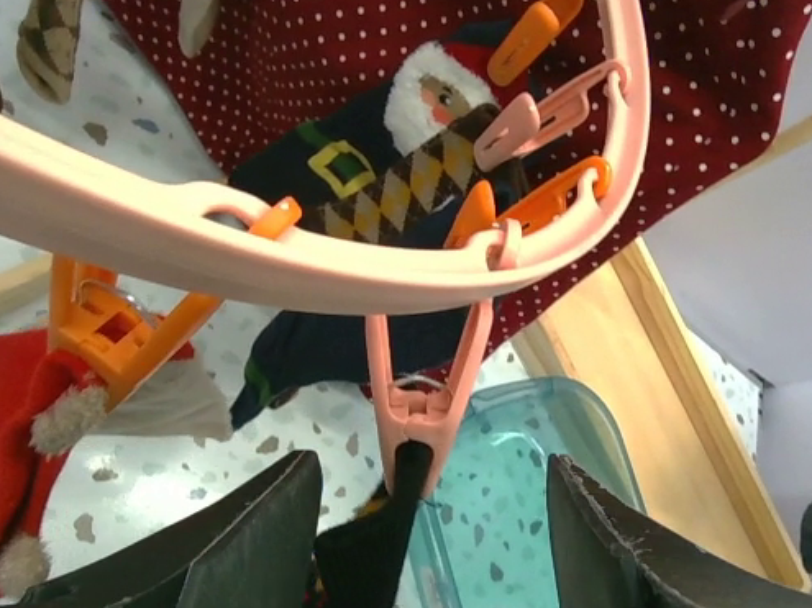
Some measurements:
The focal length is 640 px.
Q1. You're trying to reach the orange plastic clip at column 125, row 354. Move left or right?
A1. Pretty sure it's left.

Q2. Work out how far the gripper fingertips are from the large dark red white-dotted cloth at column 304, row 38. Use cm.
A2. I'd put it at 33.1 cm.

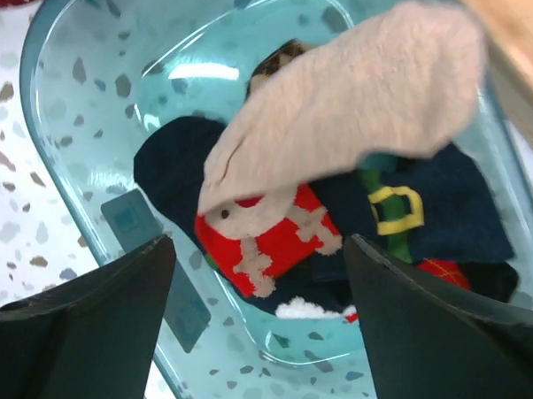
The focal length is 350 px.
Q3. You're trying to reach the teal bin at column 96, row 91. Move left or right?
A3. Pretty sure it's left.

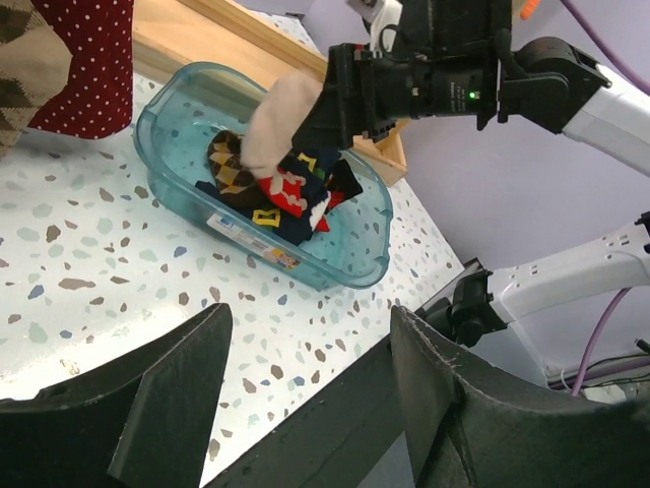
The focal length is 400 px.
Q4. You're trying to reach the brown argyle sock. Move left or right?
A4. Pretty sure it's left.

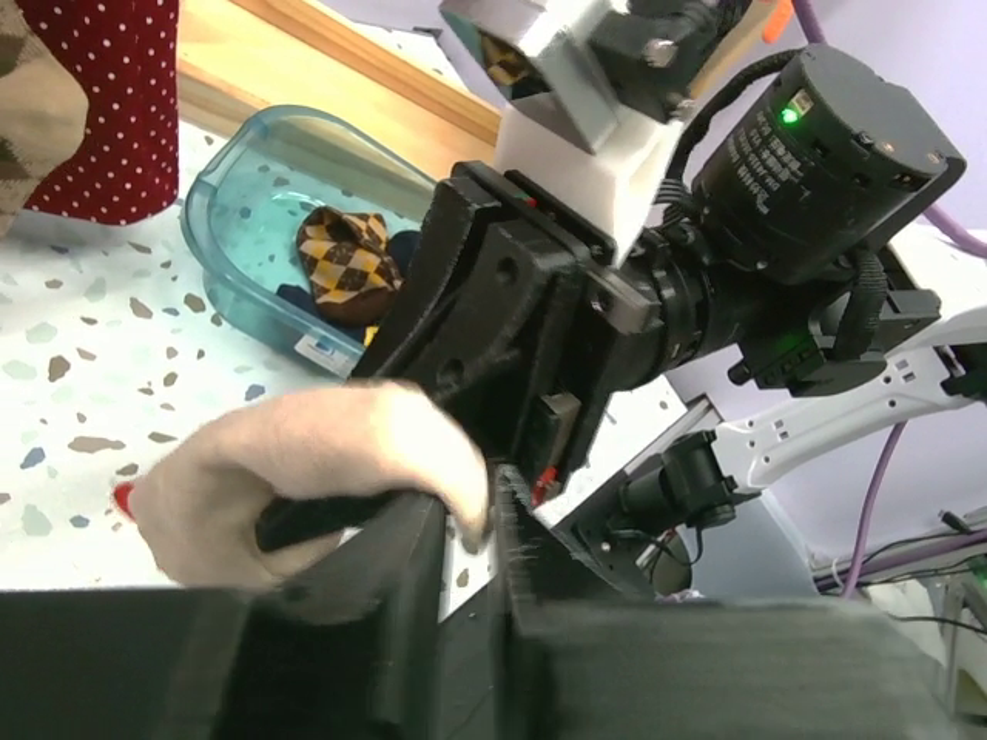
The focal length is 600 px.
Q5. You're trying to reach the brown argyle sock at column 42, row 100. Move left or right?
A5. Pretty sure it's left.

